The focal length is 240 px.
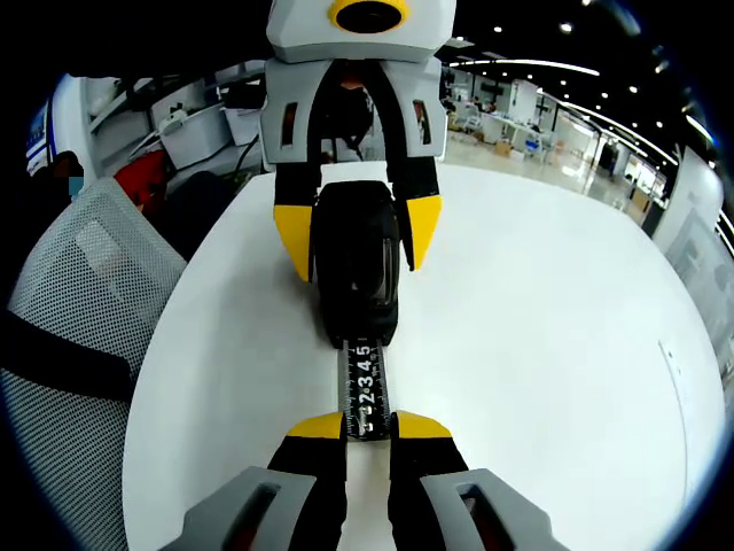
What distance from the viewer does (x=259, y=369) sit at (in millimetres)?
146

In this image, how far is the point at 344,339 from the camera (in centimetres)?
14.8

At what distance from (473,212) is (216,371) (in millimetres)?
317

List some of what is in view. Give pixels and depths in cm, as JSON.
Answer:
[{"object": "tape measure", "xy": [356, 260], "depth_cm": 11.9}]

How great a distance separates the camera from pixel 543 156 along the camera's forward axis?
10.275ft

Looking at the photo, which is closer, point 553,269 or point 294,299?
point 294,299

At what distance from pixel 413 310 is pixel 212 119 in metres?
1.253

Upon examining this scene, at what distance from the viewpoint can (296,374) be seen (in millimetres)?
145

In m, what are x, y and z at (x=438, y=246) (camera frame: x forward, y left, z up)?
(0.228, -0.067, 0.046)

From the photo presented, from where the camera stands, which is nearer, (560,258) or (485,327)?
(485,327)

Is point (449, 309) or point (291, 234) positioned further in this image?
point (449, 309)

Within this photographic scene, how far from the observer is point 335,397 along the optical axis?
13.6 centimetres

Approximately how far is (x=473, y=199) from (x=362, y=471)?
0.337 m

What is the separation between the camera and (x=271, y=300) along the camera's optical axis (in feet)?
0.611

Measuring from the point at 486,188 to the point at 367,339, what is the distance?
335 millimetres

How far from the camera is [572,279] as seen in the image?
202 mm

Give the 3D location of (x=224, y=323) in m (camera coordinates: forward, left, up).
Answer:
(0.171, 0.118, -0.024)

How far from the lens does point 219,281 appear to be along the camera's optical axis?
0.202 meters
